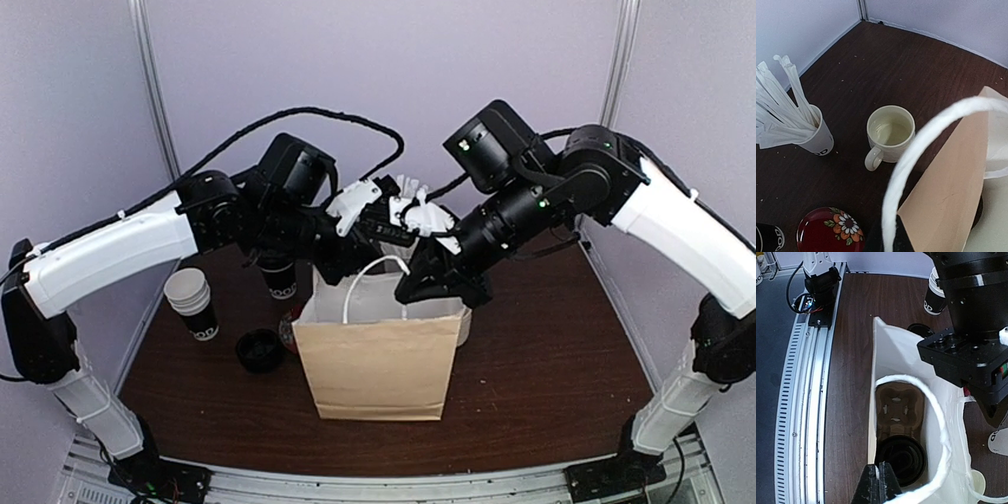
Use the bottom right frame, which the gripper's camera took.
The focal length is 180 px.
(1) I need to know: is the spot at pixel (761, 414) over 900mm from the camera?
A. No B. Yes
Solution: A.
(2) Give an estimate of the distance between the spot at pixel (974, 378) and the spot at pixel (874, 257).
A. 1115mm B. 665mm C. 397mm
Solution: B.
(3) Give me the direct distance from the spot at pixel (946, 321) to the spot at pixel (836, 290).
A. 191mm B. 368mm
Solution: B.
